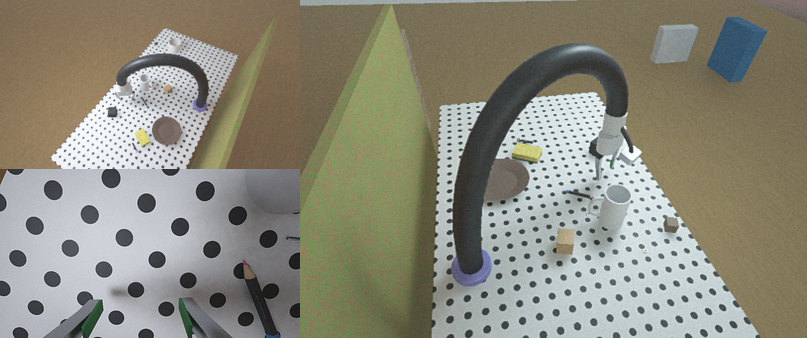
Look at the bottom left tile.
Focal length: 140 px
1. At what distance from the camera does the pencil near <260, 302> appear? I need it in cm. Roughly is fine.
Roughly 12 cm from the viewpoint.
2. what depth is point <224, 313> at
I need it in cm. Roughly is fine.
I'd estimate 14 cm.
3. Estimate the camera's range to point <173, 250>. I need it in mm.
Close to 126 mm.
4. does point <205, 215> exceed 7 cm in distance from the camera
yes
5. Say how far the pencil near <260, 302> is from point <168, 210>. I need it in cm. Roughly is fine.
~12 cm
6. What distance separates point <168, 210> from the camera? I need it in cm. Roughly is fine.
It's roughly 12 cm from the lens.
